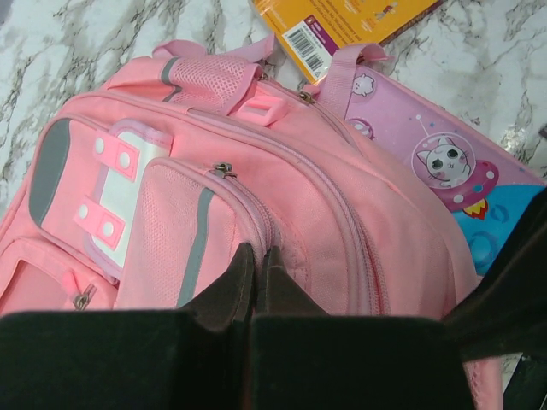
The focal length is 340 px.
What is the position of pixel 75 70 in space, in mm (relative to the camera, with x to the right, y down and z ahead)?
(-249, -172, 411)

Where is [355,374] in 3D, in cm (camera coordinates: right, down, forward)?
(0.7, 1.5, 3.0)

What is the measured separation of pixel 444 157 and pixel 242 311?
0.785ft

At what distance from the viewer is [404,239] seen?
164 mm

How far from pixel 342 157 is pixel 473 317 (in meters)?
0.10

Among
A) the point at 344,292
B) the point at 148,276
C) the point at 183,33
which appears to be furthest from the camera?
the point at 183,33

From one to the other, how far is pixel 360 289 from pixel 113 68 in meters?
0.40

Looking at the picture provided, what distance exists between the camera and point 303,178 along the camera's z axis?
0.17m

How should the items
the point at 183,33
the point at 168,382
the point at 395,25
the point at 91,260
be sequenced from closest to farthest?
1. the point at 168,382
2. the point at 91,260
3. the point at 395,25
4. the point at 183,33

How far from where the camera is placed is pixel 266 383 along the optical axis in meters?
0.03

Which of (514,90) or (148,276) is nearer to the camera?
(148,276)

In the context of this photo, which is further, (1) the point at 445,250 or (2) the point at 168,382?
(1) the point at 445,250

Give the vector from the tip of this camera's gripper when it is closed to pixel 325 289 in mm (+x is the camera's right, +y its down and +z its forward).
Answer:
(29, 18, 4)

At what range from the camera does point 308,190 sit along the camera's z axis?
16.7cm

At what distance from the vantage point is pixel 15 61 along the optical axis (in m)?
0.44

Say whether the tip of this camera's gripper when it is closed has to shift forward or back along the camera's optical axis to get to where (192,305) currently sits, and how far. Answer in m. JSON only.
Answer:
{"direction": "back", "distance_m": 0.067}

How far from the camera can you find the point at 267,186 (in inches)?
7.07

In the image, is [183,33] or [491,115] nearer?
[491,115]

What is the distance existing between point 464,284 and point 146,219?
17.5cm

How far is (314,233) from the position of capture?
16.1 cm

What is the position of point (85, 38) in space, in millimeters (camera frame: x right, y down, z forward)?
(-239, -213, 414)

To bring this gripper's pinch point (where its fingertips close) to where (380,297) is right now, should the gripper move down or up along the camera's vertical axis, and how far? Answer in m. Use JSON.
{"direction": "down", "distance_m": 0.023}

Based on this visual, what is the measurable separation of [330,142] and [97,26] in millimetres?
384

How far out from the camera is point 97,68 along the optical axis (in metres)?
0.40

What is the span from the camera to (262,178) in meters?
0.18

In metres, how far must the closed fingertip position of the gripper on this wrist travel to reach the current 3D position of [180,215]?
0.06

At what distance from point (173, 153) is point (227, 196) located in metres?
0.08
